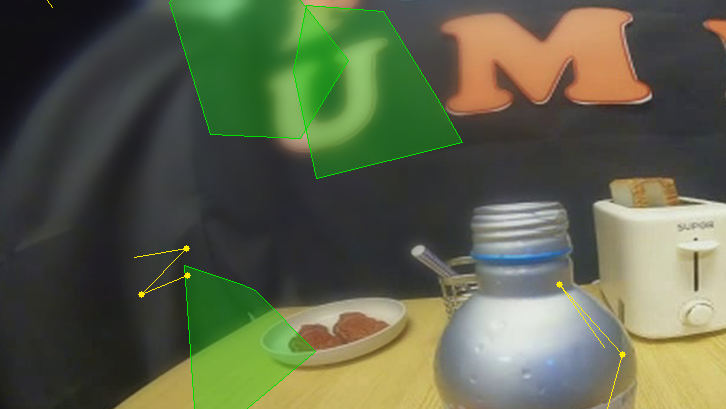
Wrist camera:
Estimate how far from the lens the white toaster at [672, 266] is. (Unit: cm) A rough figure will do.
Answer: 29 cm
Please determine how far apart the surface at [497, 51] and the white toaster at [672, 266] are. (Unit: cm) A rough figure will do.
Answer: 65 cm
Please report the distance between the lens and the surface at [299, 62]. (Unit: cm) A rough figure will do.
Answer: 110 cm
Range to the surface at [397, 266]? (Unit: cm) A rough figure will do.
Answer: 94 cm
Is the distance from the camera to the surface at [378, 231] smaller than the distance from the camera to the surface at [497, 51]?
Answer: no
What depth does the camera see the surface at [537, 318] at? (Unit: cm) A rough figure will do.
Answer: 9 cm
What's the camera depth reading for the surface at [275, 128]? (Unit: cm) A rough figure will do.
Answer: 115 cm
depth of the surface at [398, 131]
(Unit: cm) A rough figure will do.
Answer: 91 cm
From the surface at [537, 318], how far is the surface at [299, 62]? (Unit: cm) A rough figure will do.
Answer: 116 cm
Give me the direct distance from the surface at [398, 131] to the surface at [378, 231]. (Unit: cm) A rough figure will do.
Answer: 28 cm
